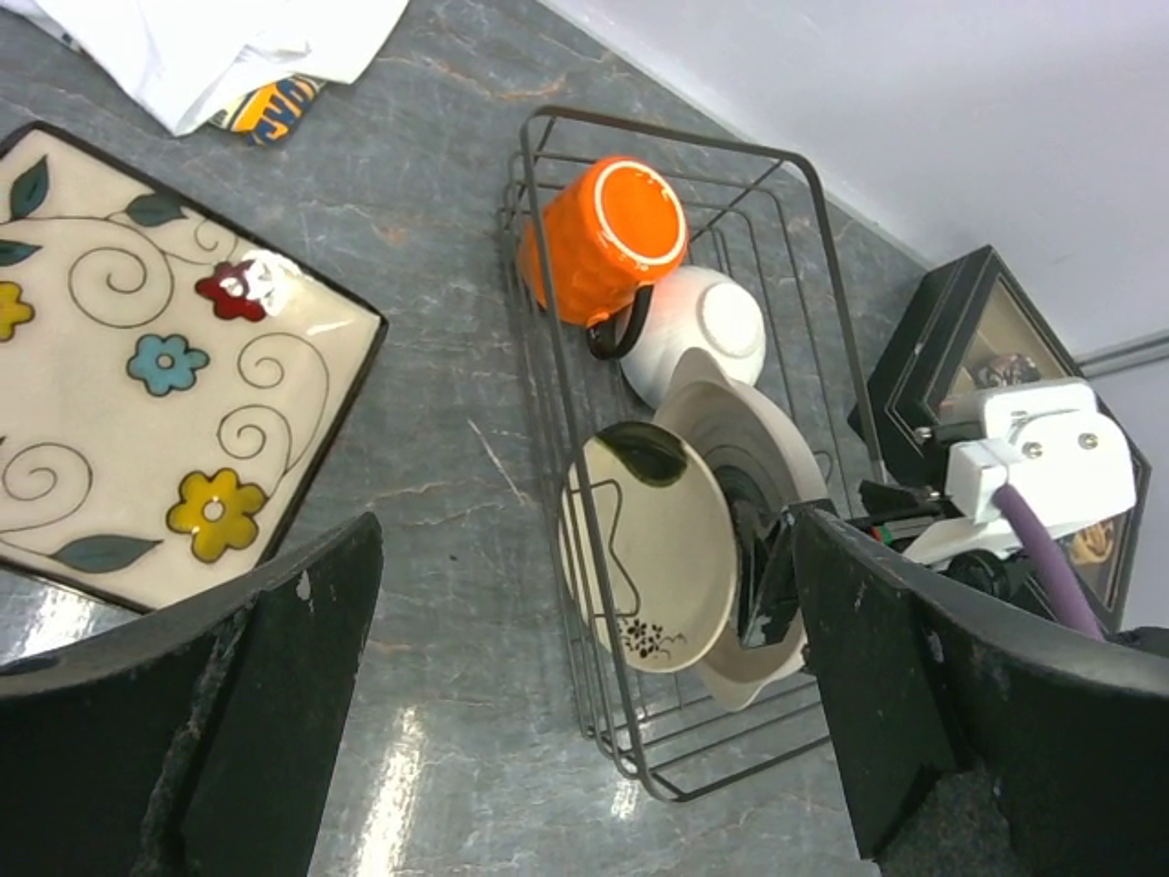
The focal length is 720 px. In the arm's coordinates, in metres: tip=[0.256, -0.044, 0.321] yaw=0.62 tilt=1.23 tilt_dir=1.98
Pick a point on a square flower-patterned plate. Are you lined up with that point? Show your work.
Square flower-patterned plate: pixel (128, 384)
Where the gripper would land if lowered vertically: (323, 611)
Error right in the image ≈ -0.112 m
Error up in the image ≈ 0.114 m
Image right, in the arm's axes = (cos(yaw), sin(yaw)) = (cos(0.62), sin(0.62)) = (0.814, 0.581)
Image up, in the arm's axes = (-sin(yaw), cos(yaw)) = (-0.581, 0.814)
Move = error right × image right + error up × image up = -0.112 × (0.814, 0.581) + 0.114 × (-0.581, 0.814) = (-0.157, 0.028) m
Target = tip + move = (0.256, -0.044) + (-0.157, 0.028) = (0.099, -0.016) m
Length of the move = √((-0.157)² + 0.028²) = 0.159 m
Lined up (within 0.02 m)? 0.159 ≥ 0.02, so no
